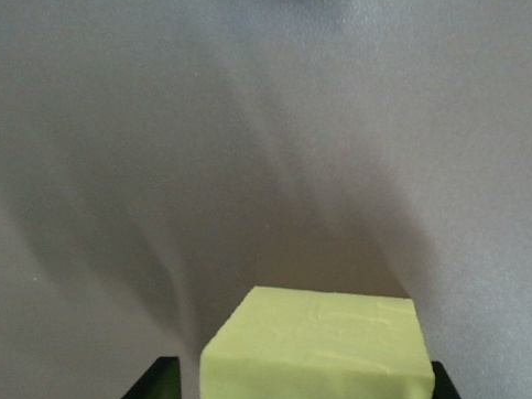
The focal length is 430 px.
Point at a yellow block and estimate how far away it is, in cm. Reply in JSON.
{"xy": [317, 380], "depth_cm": 11.6}
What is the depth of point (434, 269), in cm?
16.8
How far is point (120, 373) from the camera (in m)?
0.185
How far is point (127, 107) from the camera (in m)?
0.165
